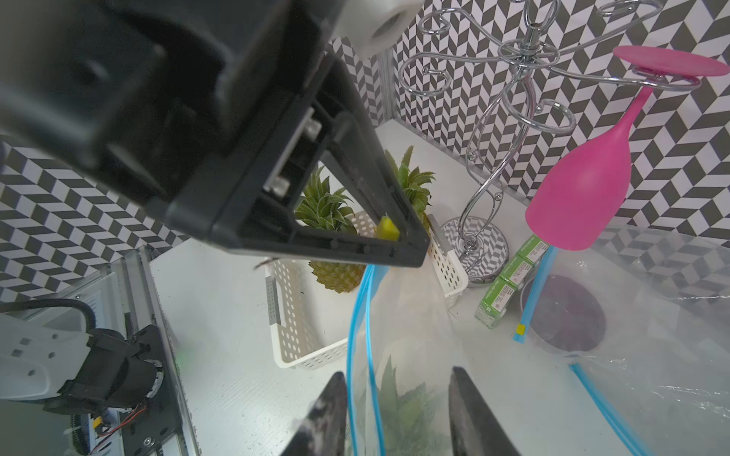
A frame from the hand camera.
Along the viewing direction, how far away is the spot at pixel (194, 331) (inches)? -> 18.6 inches or so.
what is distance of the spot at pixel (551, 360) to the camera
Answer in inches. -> Somewhere near 14.5 inches.
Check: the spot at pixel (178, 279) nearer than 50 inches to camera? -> Yes
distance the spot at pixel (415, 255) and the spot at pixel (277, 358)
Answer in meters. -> 0.316 meters or so.
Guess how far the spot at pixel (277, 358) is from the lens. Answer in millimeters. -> Close to 349 millimeters.
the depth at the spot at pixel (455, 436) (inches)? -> Approximately 3.0 inches.
